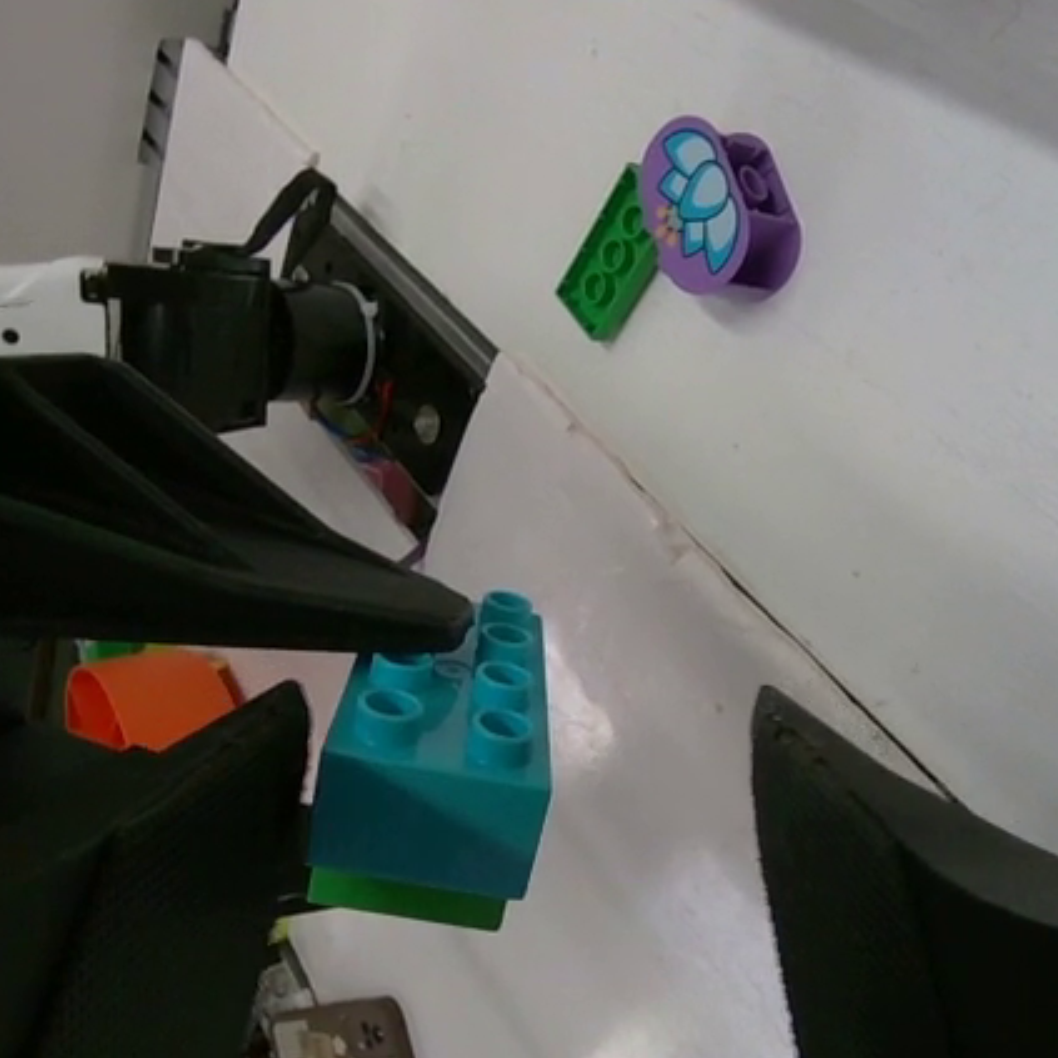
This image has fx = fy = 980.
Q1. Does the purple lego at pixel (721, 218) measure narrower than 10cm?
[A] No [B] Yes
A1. B

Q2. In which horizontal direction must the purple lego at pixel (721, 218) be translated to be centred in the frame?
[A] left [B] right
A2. A

